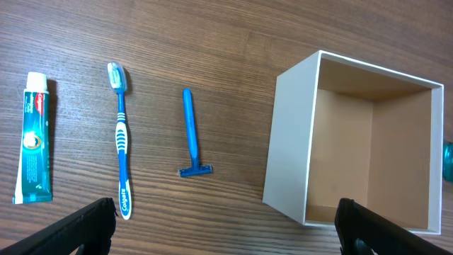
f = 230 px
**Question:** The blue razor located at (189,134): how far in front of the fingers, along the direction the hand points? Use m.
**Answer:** around 0.19 m

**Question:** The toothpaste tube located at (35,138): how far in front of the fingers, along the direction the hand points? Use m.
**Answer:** around 0.15 m

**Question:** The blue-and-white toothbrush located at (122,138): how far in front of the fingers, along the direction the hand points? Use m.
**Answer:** around 0.17 m

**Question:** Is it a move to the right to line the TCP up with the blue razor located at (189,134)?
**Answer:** no

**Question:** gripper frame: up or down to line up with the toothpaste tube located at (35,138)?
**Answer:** down

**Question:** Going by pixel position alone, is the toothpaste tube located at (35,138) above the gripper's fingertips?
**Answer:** yes

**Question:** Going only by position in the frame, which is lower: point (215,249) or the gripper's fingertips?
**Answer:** point (215,249)

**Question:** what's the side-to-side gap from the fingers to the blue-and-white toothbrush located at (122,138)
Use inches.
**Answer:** left by 5 in

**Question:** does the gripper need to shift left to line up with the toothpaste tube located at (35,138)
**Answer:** yes

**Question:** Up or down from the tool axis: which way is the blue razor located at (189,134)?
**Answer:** down

